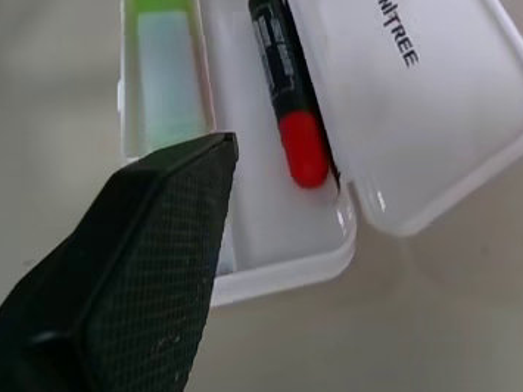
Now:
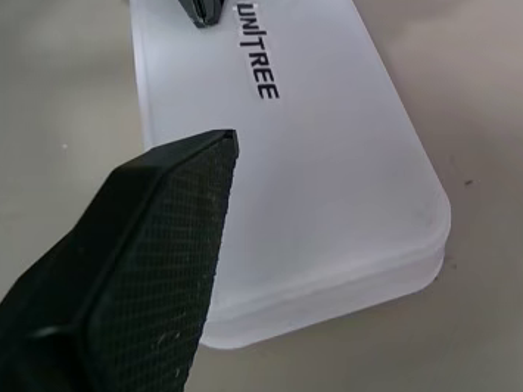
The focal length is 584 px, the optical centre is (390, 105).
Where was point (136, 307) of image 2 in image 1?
on the gripper
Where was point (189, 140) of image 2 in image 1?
on the gripper
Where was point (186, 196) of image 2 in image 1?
on the gripper
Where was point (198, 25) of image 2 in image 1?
moved
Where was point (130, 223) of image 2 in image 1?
on the gripper
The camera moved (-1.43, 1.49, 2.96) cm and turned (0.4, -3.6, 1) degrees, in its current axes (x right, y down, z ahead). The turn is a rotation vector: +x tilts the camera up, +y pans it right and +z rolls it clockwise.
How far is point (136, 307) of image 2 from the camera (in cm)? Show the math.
Same point in image 1: it moves with the camera, so can't triangulate
Estimated depth ≈ 6.3 cm
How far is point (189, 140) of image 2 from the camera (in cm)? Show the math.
Same point in image 1: it moves with the camera, so can't triangulate
Estimated depth ≈ 9.1 cm
